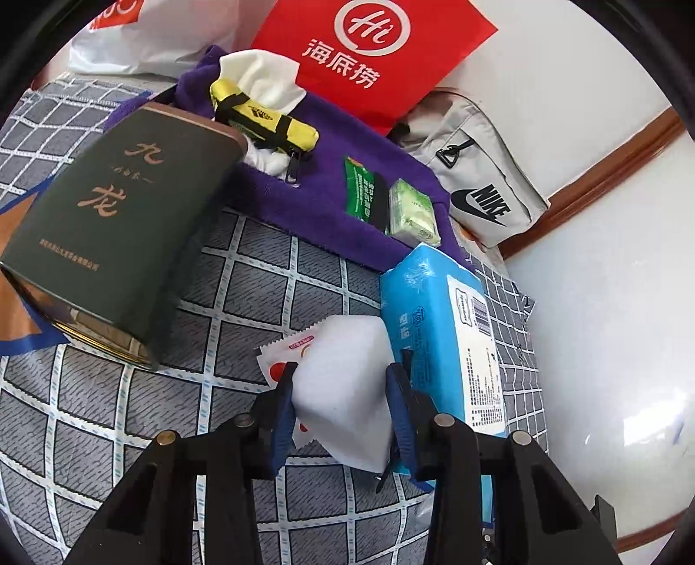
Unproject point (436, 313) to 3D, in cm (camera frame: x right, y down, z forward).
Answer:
(5.9, 0.7, 16.1)

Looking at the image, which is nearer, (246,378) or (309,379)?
(309,379)

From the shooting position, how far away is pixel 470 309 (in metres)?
0.185

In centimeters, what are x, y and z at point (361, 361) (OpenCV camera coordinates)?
(0.7, 2.4, 10.8)

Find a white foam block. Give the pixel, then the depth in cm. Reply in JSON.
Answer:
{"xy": [343, 383], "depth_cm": 10.2}

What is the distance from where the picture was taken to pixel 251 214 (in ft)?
0.561

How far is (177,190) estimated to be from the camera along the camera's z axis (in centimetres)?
8.4

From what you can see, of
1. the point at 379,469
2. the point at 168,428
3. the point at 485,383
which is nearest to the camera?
the point at 168,428

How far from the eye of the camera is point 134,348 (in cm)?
7.8

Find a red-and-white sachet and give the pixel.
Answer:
(282, 361)

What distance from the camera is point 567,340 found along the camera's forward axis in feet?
1.479

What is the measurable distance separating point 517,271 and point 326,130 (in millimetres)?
612

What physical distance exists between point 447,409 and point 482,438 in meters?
0.064

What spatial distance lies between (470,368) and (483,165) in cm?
33.3

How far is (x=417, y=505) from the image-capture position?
0.150m

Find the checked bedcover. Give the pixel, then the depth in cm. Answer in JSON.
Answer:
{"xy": [130, 413], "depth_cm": 8.8}

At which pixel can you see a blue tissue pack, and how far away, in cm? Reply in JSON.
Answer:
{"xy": [439, 330], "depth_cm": 15.5}

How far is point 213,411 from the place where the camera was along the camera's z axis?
114 mm

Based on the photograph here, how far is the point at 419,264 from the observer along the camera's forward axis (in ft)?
0.602

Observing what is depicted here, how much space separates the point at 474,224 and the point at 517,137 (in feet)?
0.808

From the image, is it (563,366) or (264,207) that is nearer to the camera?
(264,207)
